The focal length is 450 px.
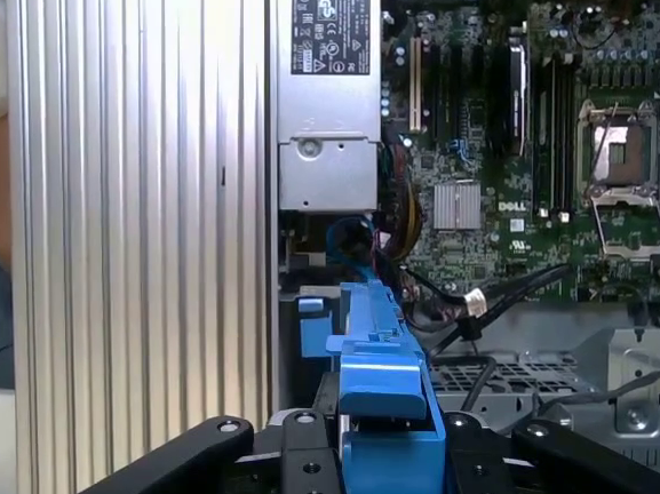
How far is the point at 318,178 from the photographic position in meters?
0.29

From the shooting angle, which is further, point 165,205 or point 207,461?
point 165,205

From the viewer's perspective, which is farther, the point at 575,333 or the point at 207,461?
the point at 575,333

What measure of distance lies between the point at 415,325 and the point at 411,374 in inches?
12.95

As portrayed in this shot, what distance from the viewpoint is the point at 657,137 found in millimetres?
419

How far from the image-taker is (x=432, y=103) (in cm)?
42.1

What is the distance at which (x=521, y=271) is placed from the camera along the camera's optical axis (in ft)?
1.41

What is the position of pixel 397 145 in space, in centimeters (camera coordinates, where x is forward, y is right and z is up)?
(35.8, 5.3, 8.0)

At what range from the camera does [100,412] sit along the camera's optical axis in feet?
1.52

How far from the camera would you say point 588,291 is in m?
0.42

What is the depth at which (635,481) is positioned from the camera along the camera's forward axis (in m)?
0.09

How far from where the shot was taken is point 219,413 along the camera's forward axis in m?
0.46

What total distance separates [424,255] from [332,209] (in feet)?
0.56

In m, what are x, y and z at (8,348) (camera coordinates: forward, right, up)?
(0.633, -0.452, -0.142)

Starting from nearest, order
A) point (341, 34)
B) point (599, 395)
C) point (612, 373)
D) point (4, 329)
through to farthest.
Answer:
point (341, 34)
point (599, 395)
point (612, 373)
point (4, 329)

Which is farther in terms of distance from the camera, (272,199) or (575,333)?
(575,333)

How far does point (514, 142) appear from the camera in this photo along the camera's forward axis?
35.4cm

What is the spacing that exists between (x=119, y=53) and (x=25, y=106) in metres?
0.11

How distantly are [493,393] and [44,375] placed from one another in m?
0.44

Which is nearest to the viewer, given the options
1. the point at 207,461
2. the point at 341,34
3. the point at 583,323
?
the point at 207,461

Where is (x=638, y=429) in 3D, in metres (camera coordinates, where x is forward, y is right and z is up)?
(0.354, 0.248, -0.146)

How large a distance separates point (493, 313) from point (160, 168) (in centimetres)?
34.8

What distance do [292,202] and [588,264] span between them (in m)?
0.31
